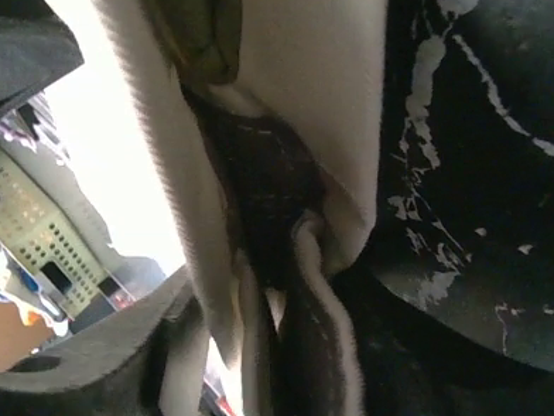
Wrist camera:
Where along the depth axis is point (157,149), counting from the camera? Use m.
0.084
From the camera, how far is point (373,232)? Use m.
0.128
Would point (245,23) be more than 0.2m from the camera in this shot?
Nope.
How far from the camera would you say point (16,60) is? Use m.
0.142
